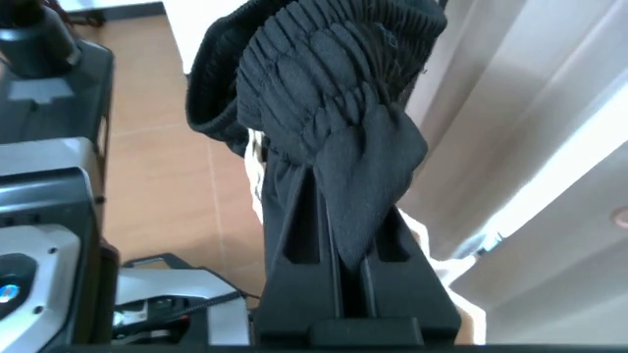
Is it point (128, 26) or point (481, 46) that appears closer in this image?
point (481, 46)

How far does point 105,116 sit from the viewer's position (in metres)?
0.47

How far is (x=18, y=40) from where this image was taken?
40.6 cm

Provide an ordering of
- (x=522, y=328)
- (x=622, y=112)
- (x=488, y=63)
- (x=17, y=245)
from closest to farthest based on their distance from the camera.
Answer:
(x=17, y=245) < (x=622, y=112) < (x=488, y=63) < (x=522, y=328)

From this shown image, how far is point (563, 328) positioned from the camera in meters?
0.80

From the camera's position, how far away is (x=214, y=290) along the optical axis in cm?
88.9

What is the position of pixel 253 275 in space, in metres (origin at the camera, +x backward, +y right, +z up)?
(-1.171, -0.217, -0.363)

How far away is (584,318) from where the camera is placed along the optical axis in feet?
2.40

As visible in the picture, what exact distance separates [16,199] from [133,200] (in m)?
1.04

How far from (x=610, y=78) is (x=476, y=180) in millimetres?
410

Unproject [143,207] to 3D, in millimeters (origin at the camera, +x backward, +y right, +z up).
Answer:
(-1314, -705, -125)

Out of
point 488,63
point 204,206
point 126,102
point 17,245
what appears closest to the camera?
point 17,245

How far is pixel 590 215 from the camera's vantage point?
0.65 m

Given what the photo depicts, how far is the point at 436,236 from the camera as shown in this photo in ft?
3.93

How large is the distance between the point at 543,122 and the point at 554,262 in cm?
35.5

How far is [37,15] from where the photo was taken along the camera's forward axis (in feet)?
1.36

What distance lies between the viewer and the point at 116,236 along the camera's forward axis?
1.24 metres

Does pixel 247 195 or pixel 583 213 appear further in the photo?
pixel 247 195

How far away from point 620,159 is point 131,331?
3.882 feet

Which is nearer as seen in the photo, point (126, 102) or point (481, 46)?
point (481, 46)

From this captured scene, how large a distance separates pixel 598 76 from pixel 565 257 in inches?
16.43

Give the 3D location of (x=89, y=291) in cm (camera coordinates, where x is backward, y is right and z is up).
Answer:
(-35.0, -25.0, -12.8)

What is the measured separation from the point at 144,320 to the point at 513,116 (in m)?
1.09
